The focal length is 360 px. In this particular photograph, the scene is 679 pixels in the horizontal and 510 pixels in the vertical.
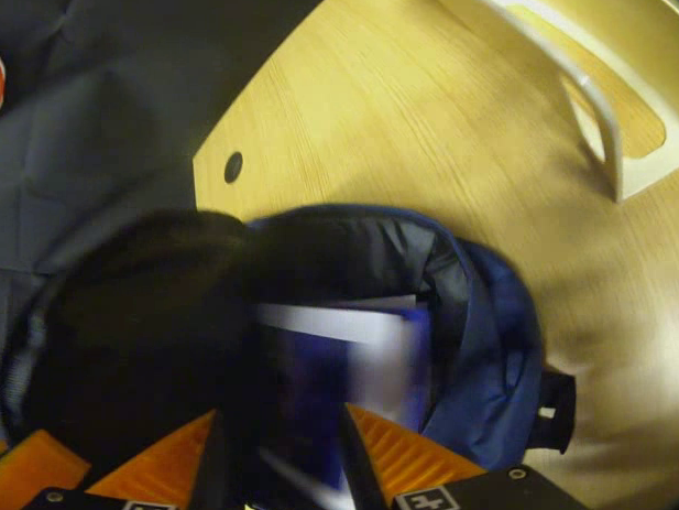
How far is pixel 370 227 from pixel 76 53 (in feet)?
1.512

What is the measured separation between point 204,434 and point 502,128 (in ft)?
0.924

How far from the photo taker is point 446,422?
0.630ft

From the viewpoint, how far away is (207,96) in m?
0.521

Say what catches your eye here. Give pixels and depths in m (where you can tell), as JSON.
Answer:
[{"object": "book", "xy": [342, 373]}, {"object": "schoolbag", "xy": [491, 342], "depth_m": 0.198}]

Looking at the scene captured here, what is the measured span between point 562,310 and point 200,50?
54.7cm

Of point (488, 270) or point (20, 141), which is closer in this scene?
point (488, 270)

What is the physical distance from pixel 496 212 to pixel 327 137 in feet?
0.708

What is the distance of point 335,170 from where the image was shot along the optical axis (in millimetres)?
364

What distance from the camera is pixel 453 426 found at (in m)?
0.192

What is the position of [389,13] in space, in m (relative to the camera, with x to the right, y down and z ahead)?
(0.075, -0.301, 0.308)

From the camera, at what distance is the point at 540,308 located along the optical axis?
20.9cm

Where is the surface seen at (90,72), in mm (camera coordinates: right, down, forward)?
(-340, -312, 357)

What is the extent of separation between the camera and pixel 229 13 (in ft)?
1.182

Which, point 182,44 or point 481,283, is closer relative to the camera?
point 481,283

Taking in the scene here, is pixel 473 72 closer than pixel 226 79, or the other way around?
pixel 473 72

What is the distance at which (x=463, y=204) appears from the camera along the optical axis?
0.259m

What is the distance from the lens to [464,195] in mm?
259
